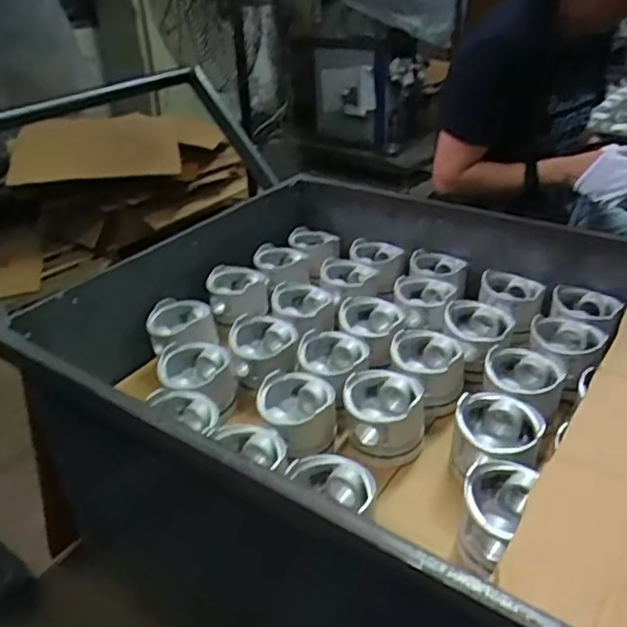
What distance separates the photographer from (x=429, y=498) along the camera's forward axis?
2.503ft

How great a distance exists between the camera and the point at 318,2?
2367 millimetres

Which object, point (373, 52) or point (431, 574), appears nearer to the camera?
point (431, 574)

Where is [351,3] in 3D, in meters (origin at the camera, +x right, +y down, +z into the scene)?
(0.138, -1.119, 2.142)

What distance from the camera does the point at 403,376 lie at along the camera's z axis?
0.831 meters

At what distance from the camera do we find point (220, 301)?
104.3 cm

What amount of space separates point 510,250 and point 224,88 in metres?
1.336

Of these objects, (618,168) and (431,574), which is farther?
(618,168)

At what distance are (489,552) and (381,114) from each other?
2488 mm

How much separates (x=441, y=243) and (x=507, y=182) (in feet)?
0.566

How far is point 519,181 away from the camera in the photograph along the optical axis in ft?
3.618

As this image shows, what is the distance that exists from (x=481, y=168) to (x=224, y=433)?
0.677 m

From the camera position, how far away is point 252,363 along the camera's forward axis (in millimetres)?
898

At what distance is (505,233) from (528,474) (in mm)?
502

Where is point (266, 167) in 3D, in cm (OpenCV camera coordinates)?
(-9.8, -30.9, 125.7)

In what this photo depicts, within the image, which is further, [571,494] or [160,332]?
[160,332]

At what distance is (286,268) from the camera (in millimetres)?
1142

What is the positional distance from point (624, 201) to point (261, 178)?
732mm

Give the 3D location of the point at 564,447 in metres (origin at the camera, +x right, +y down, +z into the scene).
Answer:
(0.293, 0.157, 0.696)

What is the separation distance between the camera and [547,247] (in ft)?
3.281

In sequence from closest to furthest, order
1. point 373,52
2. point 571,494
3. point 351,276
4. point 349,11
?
point 571,494 < point 351,276 < point 349,11 < point 373,52

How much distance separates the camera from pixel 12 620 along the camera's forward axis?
1.174 m

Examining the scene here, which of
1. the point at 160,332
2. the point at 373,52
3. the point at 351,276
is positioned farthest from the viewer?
the point at 373,52
